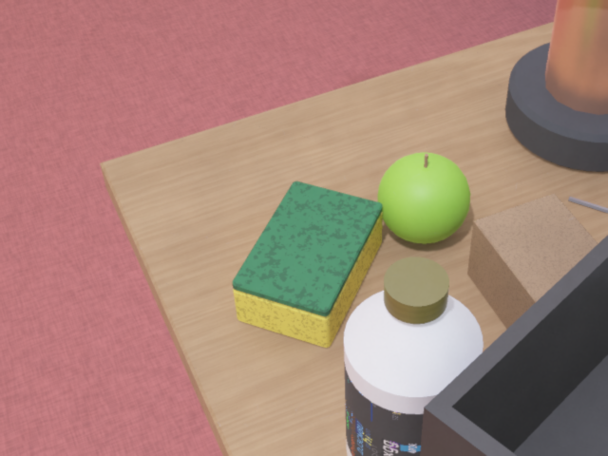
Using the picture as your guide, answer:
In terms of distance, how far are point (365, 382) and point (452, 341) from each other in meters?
0.05

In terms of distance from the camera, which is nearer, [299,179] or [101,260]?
[299,179]

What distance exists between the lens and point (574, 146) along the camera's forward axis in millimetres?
687

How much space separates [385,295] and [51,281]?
4.251 ft

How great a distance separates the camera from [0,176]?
185.2cm

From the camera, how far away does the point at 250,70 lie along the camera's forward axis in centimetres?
204.4

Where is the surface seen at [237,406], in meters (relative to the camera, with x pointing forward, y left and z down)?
(0.580, 0.039, 0.105)

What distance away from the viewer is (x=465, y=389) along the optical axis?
17.24 inches

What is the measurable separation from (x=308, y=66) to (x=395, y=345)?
5.357ft

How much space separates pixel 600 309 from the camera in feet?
1.73

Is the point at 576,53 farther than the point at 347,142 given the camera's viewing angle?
No

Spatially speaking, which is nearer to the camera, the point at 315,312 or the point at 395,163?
the point at 315,312

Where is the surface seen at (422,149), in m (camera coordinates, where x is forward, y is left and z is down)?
(0.728, -0.087, -0.058)

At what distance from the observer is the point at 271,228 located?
62.7cm

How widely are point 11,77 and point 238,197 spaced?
1.50 meters

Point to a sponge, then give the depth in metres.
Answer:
[309, 263], 0.605 metres

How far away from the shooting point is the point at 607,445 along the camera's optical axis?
0.55m

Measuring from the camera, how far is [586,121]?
0.69 meters
